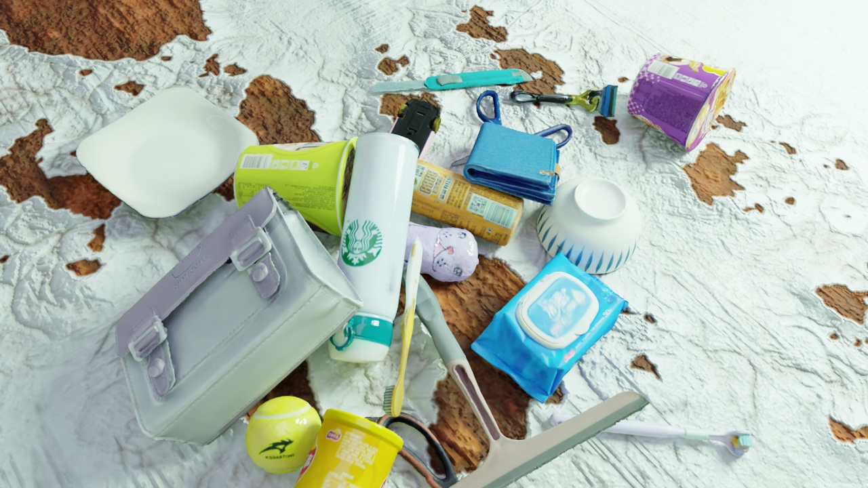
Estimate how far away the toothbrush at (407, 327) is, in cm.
60.3
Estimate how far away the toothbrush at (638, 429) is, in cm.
59.2
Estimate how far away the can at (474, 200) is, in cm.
69.6
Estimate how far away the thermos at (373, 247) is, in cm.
61.4
